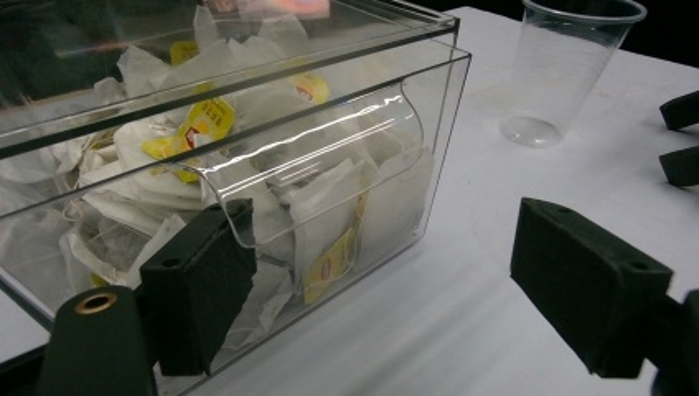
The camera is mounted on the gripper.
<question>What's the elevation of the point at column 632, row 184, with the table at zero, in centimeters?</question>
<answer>Approx. 0.0 cm</answer>
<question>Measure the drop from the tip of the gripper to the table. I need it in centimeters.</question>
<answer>Approx. 7.1 cm</answer>
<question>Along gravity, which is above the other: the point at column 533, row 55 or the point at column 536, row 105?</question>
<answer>The point at column 533, row 55</answer>
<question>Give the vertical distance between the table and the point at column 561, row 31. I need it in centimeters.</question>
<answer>Approx. 8.4 cm</answer>
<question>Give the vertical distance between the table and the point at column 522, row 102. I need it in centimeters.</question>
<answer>Approx. 3.2 cm</answer>
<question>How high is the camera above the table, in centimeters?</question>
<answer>Approx. 15.3 cm</answer>
